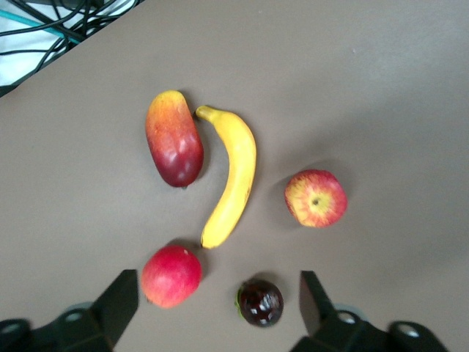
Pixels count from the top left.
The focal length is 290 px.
Depth reading at the apple at (315, 194) (cm)? Answer: 32.6 centimeters.
Find the gripper displacement, left-right and up-down in the camera view, that aligns it with the banana. (Unit: cm) Answer: Right 0.8 centimeters, then up 10.1 centimeters.
In the eye-in-hand camera, how far vertically is the apple at (315, 194) from the gripper's approach line (cm)? Answer: Up 3.0 centimeters.
Robot self-check: advance 10 centimeters in gripper direction; still short of the banana? (Y/N) Answer: Y.
Report the distance the red fruit at (171, 274) lies ahead of the fingertips along the gripper's heading. (Unit: cm) Answer: 18.5 centimeters.
